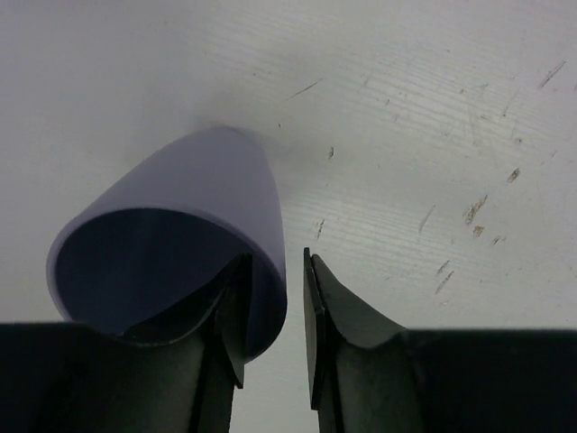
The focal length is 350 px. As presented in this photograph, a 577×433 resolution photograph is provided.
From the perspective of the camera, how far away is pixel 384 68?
7.20 inches

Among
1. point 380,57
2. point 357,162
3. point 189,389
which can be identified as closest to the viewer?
point 189,389

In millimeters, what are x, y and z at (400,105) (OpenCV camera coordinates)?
(58, -62, 190)

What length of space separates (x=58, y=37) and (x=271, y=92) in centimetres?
11.6

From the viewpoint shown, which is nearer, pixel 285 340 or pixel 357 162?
pixel 357 162

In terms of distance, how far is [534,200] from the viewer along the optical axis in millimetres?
207

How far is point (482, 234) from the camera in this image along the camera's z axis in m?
0.217

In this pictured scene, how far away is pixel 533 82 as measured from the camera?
182 mm

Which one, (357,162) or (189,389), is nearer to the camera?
(189,389)

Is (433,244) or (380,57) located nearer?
(380,57)

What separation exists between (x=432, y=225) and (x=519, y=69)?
94 millimetres

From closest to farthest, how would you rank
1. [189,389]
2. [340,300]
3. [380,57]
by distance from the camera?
1. [189,389]
2. [340,300]
3. [380,57]

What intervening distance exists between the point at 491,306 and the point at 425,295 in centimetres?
4.7

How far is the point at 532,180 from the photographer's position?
20.3cm

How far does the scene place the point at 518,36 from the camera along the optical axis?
174 millimetres

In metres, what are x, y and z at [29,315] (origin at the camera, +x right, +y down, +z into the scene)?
(-0.198, 0.072, 0.259)

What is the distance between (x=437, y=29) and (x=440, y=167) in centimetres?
7.2

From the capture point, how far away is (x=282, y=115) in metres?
0.194

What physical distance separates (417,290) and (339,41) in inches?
6.34

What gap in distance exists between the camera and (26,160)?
211mm

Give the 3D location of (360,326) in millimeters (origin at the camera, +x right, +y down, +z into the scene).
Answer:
(14, 22, 73)

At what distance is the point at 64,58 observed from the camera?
18.8 cm

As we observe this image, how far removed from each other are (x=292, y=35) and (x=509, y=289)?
208 millimetres
